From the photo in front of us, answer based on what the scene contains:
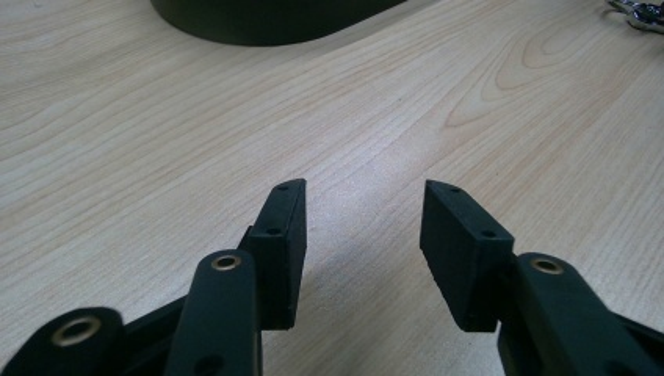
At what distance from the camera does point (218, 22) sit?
0.600 feet

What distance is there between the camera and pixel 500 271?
0.071 metres

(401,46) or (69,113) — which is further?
(401,46)

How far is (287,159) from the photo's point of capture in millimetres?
148

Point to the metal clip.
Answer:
[638,11]

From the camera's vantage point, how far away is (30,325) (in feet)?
0.349

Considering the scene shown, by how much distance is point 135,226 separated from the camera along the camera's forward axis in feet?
0.416

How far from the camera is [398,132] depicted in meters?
0.160

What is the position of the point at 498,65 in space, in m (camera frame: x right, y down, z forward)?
(0.095, -0.071, 0.194)

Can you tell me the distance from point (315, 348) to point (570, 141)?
15.0cm

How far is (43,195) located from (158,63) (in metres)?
0.087

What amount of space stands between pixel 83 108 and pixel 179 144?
54 millimetres

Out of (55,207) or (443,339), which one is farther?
(55,207)

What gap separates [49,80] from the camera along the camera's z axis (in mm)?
170

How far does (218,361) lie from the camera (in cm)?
4.7

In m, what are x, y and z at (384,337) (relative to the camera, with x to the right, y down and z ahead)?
(0.017, 0.048, 0.109)

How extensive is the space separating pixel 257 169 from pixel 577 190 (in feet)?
0.451

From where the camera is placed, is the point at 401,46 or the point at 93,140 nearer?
the point at 93,140
